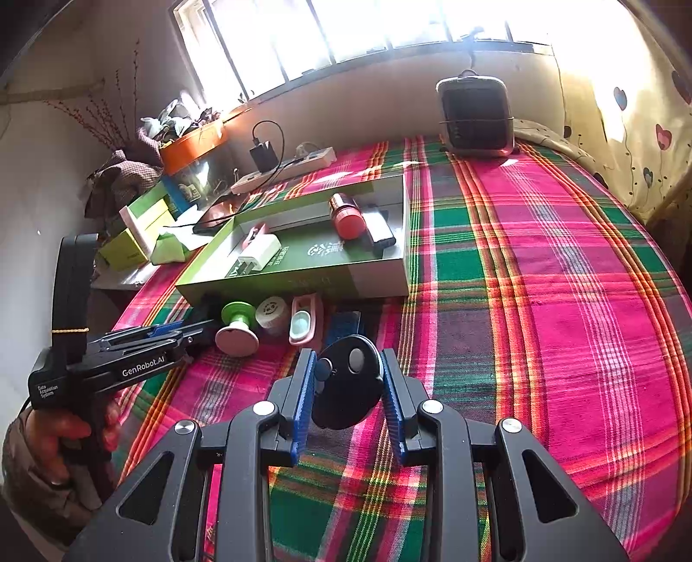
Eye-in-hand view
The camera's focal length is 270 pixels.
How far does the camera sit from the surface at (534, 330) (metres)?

The camera is 0.135 m from the surface at (534, 330).

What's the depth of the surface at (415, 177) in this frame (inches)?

13.4 in.

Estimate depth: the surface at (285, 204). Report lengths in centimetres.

Depth: 32.1 cm.

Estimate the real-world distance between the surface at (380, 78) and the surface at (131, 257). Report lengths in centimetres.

approx 75.5 cm

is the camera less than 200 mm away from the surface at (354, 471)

Yep.

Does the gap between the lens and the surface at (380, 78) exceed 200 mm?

Yep.

